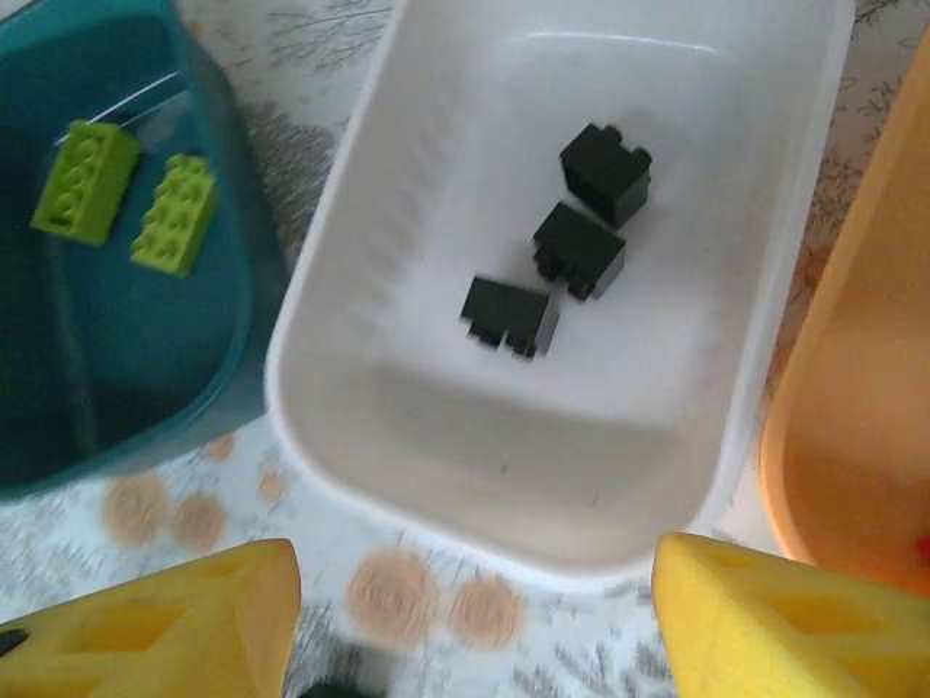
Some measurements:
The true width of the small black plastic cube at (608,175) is 2.8 cm.
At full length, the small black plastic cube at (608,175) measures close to 4.0 cm.
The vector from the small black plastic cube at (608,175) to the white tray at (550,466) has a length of 12.0 cm.
